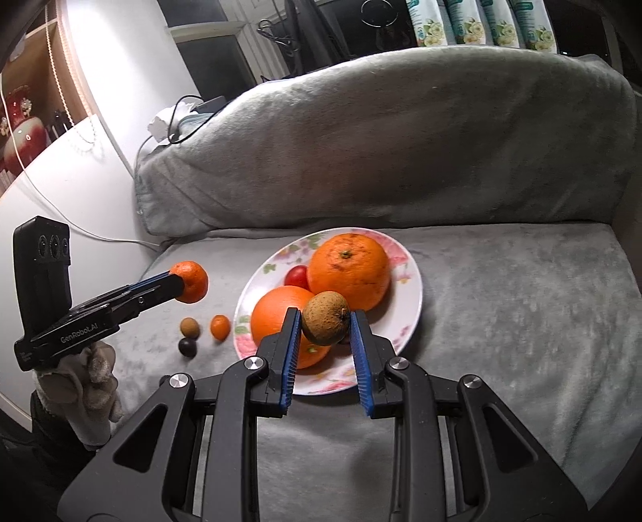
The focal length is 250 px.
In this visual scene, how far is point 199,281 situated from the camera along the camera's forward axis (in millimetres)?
183

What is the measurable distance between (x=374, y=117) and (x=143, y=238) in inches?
21.18

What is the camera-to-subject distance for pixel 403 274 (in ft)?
0.671

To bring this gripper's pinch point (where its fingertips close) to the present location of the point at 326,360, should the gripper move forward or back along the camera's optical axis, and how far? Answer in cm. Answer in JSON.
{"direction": "forward", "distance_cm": 5.6}

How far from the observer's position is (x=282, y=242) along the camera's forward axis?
348 millimetres

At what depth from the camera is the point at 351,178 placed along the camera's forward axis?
0.254m

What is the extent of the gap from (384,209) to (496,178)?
13.4 centimetres

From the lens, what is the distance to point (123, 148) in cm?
38.1

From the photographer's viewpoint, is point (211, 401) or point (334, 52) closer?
point (211, 401)

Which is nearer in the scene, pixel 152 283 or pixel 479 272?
pixel 152 283

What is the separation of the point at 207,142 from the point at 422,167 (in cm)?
26.3

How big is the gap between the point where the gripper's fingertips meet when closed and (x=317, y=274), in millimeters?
75

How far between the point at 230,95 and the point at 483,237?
97.2cm

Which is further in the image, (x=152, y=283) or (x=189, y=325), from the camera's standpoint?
(x=189, y=325)

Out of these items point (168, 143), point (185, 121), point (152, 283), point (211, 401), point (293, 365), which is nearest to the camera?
point (211, 401)

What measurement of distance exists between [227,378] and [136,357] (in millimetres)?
344

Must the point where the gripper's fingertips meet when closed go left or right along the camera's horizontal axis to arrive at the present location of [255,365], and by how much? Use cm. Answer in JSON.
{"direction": "left", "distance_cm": 2.4}

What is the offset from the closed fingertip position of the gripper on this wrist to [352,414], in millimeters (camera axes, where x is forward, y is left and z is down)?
(25, -21, 82)

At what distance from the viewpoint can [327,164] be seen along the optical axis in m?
0.249

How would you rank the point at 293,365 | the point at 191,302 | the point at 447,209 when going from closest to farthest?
the point at 293,365
the point at 191,302
the point at 447,209

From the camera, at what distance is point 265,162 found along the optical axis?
0.885 feet

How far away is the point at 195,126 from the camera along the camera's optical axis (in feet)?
0.974

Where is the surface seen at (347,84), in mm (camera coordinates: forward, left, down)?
(188, -23, -154)

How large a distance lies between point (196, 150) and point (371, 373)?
13.34 inches

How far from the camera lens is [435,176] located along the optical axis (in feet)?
0.737

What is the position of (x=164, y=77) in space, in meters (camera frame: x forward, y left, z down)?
(0.430, 0.422, -0.468)

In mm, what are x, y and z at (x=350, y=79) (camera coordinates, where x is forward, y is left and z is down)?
(184, -26, -159)
